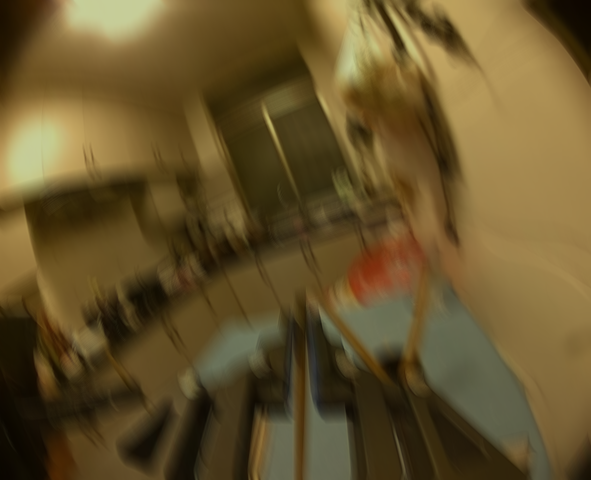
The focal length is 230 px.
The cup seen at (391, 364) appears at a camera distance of 267 millimetres.
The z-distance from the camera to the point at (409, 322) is 452 millimetres.
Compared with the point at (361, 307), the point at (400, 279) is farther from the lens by 155 millimetres.
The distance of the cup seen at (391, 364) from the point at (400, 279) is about 540 millimetres.
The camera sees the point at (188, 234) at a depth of 2122 millimetres.
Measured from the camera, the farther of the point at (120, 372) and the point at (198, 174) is the point at (198, 174).
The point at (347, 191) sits 1932 millimetres from the camera.
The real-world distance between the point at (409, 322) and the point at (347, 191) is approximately 1673 millimetres.
